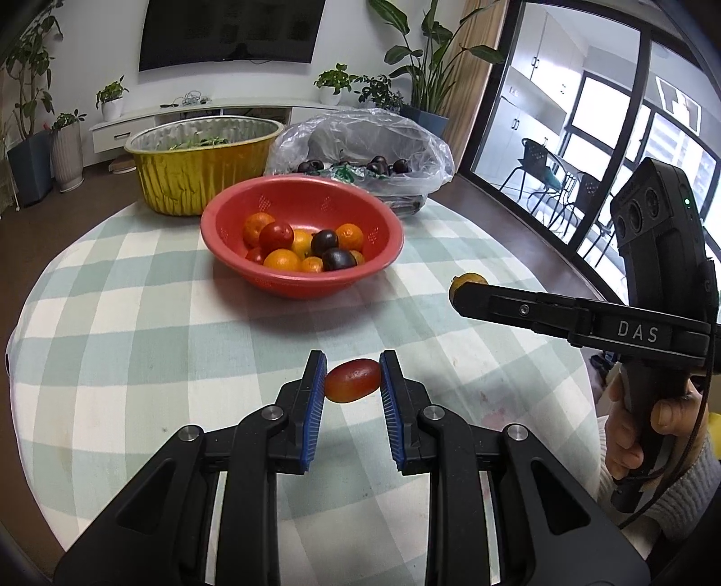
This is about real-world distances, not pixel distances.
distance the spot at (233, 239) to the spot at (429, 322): 21.8 cm.
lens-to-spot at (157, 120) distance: 130.2 cm.
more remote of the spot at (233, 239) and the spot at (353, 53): The spot at (353, 53).
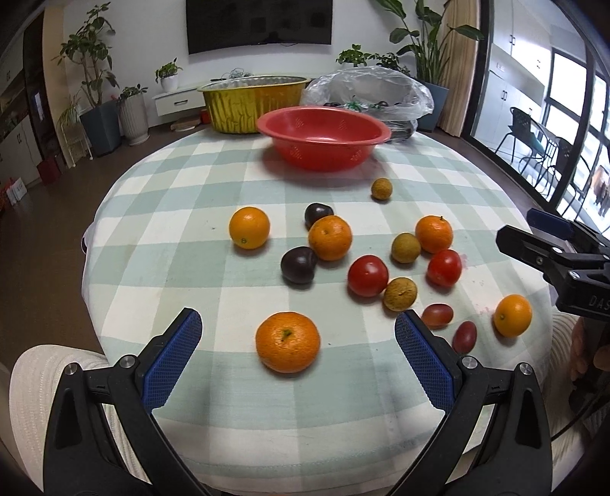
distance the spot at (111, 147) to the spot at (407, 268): 273.2 cm.
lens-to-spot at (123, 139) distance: 186.1 cm.
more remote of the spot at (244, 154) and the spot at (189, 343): The spot at (244, 154).
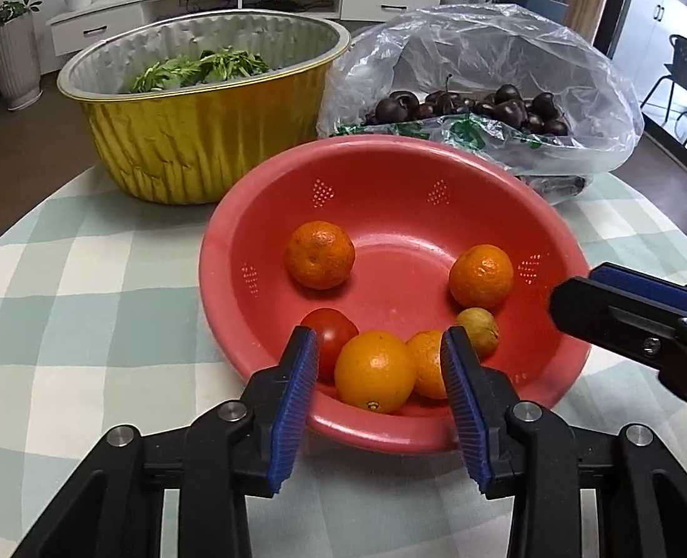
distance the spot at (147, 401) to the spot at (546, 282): 22.3 cm.
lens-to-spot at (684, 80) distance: 153.9 cm.
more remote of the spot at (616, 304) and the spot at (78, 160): The spot at (78, 160).
